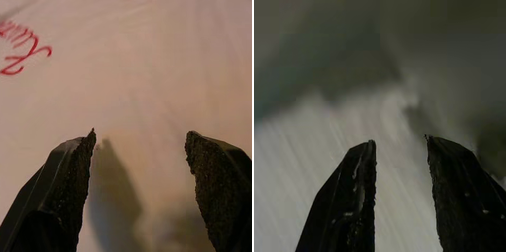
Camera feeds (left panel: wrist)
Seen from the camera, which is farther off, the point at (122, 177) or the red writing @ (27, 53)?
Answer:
The red writing @ (27, 53)
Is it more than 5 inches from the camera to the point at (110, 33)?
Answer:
Yes
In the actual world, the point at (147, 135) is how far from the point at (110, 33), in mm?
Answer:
Approx. 105 millimetres
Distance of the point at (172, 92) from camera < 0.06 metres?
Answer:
No
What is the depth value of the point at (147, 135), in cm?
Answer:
Approx. 12.5 centimetres
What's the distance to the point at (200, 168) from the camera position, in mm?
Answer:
Approx. 91 millimetres
